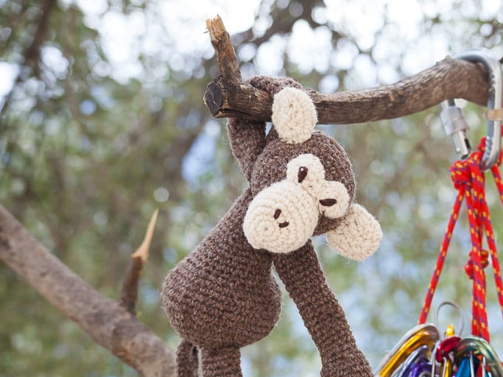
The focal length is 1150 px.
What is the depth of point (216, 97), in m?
0.928
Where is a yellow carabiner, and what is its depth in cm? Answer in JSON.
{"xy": [403, 353], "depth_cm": 111.6}
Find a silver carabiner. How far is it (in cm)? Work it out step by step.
Pixel: (490, 104)
Endpoints: (484, 49), (495, 163)
Size in the image = sqrt((495 - 484)^2 + (163 - 49)^2) = 115 px
True size ≈ 11.5 cm
Depth = focal length * true size / size in the image = 1150 * 11.5 / 115 = 115.0 cm
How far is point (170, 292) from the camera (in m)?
0.934
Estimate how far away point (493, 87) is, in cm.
117.5
